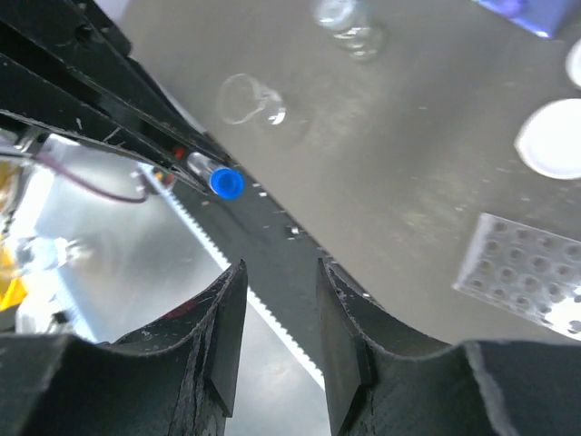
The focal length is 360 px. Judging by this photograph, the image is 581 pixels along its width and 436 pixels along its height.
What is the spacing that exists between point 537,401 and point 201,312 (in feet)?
0.24

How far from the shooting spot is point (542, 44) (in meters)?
0.32

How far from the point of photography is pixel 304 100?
1.458 feet

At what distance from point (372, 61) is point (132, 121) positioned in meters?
0.33

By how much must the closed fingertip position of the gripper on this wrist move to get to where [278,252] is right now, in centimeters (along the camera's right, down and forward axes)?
(-1.2, 2.0, 31.6)

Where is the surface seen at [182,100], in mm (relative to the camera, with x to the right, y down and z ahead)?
(-170, -189, 554)

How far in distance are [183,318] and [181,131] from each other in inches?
4.06

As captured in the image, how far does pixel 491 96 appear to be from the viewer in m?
0.34

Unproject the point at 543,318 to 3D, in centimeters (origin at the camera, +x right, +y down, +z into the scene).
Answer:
(23.1, 8.9, 32.1)

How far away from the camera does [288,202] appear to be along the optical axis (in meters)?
0.46

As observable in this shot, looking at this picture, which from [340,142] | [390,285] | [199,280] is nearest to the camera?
[390,285]

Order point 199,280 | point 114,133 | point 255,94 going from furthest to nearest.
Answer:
point 199,280 > point 255,94 > point 114,133

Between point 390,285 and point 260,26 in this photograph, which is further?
point 260,26

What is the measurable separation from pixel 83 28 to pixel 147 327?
0.371ft

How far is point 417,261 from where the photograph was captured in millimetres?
379

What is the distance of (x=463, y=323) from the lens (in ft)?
1.17

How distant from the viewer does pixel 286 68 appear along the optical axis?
457 millimetres

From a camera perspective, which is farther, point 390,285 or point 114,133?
point 390,285

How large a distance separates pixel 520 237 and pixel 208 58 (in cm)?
46.6

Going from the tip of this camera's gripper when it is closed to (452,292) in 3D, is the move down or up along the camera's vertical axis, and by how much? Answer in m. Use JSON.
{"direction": "down", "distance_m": 0.053}

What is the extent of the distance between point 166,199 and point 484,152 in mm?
452

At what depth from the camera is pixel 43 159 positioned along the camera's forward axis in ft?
2.50

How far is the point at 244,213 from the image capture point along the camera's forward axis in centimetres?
49.2

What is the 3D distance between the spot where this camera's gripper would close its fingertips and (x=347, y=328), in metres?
0.07

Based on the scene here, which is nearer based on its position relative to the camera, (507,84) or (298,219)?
(507,84)

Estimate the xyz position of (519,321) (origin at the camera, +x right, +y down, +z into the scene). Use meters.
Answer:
(0.217, 0.095, 0.333)

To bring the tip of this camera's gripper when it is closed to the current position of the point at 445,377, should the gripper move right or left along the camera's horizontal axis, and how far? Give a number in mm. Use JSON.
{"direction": "right", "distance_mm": 20}
